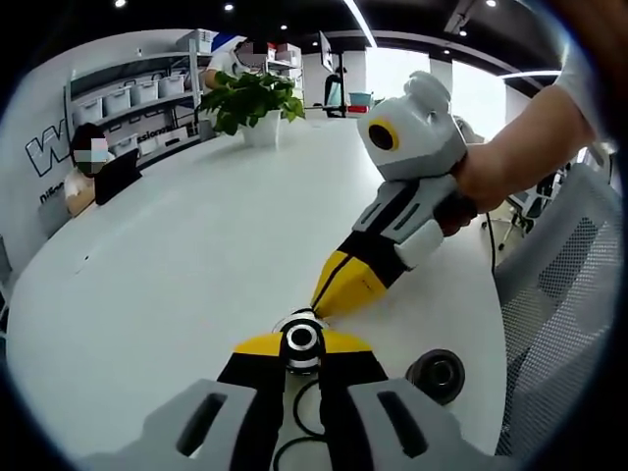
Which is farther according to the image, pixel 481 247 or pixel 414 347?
pixel 481 247

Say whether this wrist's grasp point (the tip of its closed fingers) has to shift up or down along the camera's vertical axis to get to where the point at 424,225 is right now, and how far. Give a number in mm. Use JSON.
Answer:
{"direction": "up", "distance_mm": 67}

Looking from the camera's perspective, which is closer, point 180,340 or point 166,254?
point 180,340

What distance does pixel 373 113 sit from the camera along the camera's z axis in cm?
12.2

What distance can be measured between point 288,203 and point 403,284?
199 millimetres

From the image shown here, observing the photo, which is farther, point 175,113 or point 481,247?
point 175,113

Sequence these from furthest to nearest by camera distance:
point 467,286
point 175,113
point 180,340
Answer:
point 175,113
point 467,286
point 180,340

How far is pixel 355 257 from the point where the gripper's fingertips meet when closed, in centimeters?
5.7

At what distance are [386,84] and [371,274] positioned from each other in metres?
5.561

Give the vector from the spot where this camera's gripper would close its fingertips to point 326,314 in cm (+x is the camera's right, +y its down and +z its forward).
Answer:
(0.8, -0.6, 2.2)

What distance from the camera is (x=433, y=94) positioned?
94 mm

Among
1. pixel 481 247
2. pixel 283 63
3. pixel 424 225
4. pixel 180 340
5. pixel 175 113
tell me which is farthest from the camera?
pixel 283 63

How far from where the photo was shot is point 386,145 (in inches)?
5.05

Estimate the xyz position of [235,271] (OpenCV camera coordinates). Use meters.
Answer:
(-0.076, 0.032, 0.198)

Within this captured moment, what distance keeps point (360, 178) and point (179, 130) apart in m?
2.522

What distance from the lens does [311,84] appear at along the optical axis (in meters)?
4.192

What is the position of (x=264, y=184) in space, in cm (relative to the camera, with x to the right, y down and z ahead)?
(-8.5, -10.2, 37.3)

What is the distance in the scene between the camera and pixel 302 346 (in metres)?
0.115

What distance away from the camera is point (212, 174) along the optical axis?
46.5cm

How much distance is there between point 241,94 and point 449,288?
0.710m

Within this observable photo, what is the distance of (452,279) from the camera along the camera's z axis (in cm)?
17.4

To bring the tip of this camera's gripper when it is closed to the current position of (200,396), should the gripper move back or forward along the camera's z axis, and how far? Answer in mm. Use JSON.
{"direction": "back", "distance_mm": 67}

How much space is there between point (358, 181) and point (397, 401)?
1.197 ft

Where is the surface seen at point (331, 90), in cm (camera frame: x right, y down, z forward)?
(19.2, -135.5, 153.8)

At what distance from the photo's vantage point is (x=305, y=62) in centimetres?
393.1

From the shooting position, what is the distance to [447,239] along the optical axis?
22.4 centimetres

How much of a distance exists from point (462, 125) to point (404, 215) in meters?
0.721
